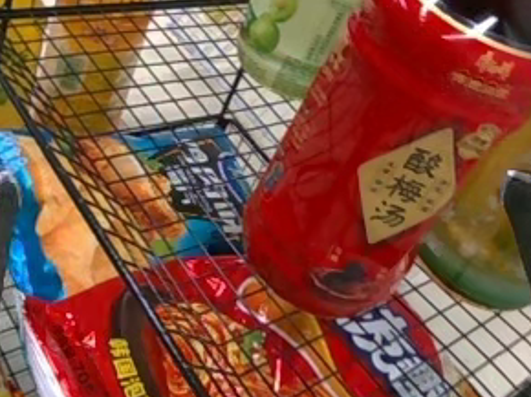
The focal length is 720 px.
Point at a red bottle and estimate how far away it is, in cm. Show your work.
Position in the image: (445, 61)
Edges: (341, 46), (502, 134)
Apparent size = √((502 − 341)² + (134 − 46)²) = 183 px
True size ≈ 5.1 cm
Depth = focal length × true size / apparent size = 720 × 5.1 / 183 = 20.1 cm
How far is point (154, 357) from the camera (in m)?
0.334
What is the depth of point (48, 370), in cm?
30.9
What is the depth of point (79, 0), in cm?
43.0
